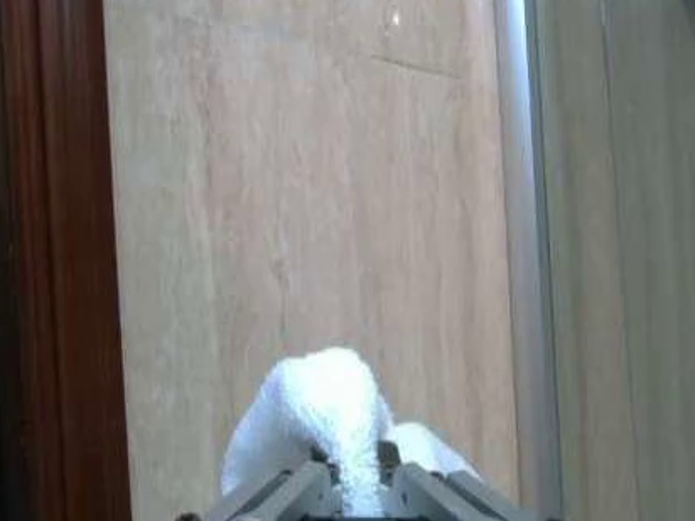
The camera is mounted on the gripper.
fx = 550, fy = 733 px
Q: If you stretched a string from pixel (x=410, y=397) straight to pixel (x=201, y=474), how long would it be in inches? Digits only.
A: 9.5
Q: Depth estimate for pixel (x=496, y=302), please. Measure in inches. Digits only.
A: 27.5
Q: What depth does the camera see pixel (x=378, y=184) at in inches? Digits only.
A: 23.1
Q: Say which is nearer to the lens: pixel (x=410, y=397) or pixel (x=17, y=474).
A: pixel (x=17, y=474)
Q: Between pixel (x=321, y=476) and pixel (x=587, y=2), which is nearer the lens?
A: pixel (x=321, y=476)
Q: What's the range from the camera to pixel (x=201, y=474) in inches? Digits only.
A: 17.7
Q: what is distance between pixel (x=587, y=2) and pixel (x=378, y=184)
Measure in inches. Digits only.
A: 12.3
